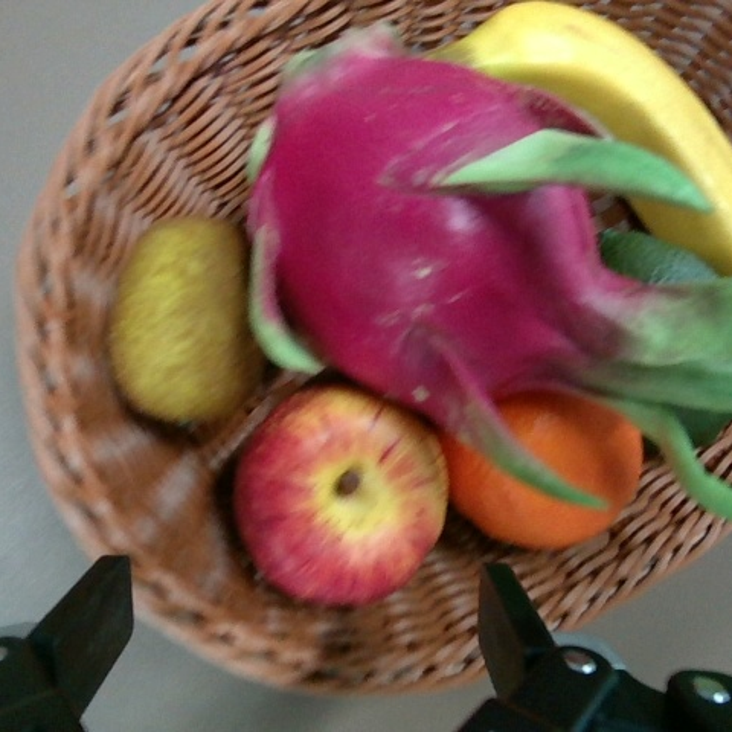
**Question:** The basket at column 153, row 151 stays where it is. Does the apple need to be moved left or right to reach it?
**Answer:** left

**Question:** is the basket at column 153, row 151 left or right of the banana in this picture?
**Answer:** left

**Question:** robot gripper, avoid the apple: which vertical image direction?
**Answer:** down

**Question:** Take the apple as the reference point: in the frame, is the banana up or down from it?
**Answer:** up

